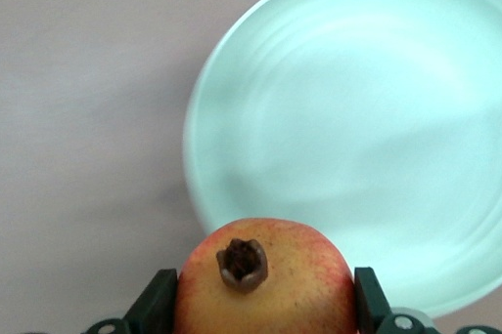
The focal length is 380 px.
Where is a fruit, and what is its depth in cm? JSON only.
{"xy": [281, 320], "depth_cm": 11.9}
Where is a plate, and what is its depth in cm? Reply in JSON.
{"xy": [387, 105], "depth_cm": 23.3}
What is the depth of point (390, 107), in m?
0.233
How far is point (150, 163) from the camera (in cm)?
27.5
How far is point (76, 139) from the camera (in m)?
0.279
